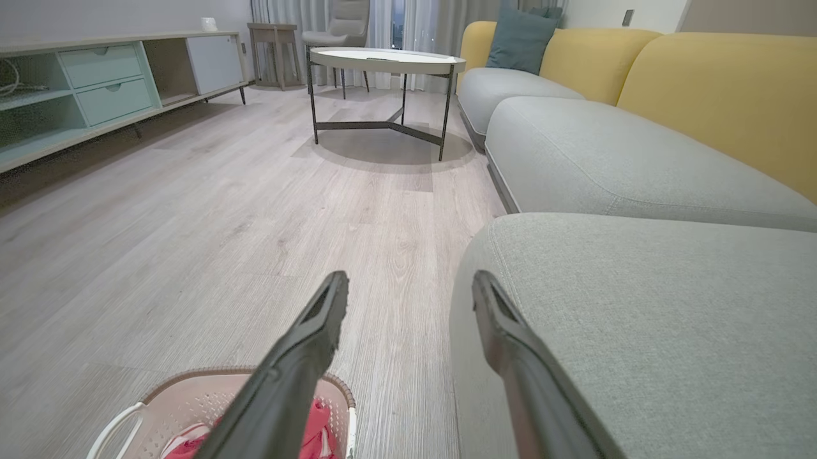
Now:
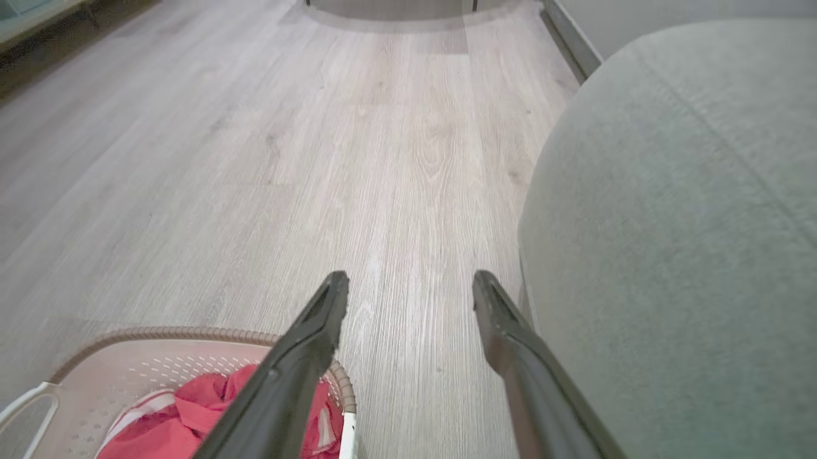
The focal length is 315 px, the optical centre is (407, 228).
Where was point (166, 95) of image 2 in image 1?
[199, 200]
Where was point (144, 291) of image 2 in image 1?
[172, 348]
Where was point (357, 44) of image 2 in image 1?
[352, 177]
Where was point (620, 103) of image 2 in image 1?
[482, 245]
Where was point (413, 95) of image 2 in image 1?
[391, 219]
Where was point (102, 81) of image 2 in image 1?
[143, 183]
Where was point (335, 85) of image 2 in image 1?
[333, 206]
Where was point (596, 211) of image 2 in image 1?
[472, 294]
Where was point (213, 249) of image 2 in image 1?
[230, 320]
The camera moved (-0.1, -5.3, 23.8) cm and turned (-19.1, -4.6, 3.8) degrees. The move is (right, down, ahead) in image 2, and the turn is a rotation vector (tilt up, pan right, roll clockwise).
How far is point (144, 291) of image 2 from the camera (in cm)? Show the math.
Match in image 1: (172, 348)
Lens distortion: small
Without the rotation = (172, 348) rotated by (19.1, 4.6, -3.8) degrees = (228, 247)
Disparity in x = 228 - 144 = 84 px
Pixels from centre = 228 - 407 = -179 px
Depth = (focal length * move right - pixels from centre * move ahead) / disparity = (315 * (-0.1) - (-179) * 23.8) / 84 = (-31.5 - (-4260.2)) / 84 = 4228.7 / 84 = 50.3 cm
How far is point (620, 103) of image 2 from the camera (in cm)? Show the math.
Match in image 1: (482, 245)
Lens distortion: small
Without the rotation = (482, 245) rotated by (19.1, 4.6, -3.8) degrees = (511, 130)
Disparity in x = 511 - 620 = -109 px
Pixels from centre = 511 - 407 = 104 px
Depth = (focal length * move right - pixels from centre * move ahead) / disparity = (315 * (-0.1) - 104 * 23.8) / (-109) = (-31.5 - 2475.2) / (-109) = -2506.7 / (-109) = 23.0 cm
